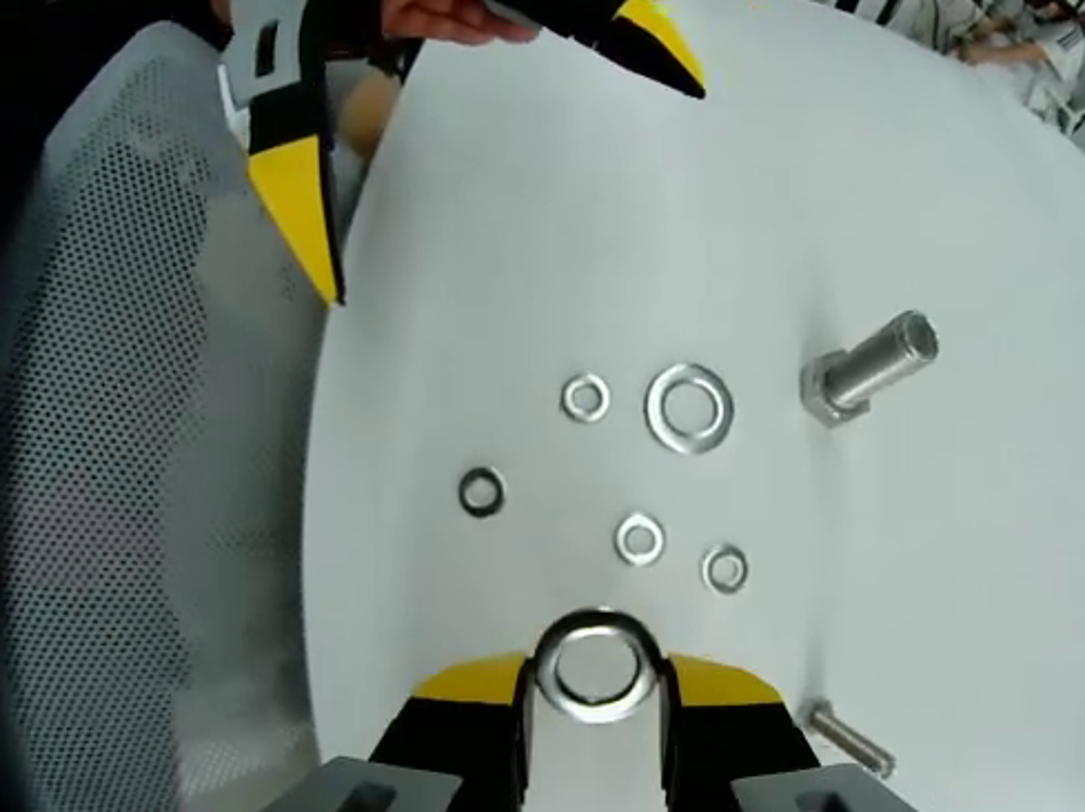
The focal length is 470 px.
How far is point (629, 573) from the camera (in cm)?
17.6
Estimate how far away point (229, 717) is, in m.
0.151
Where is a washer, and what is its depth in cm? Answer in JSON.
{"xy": [682, 442], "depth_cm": 18.4}
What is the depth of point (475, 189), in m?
0.206
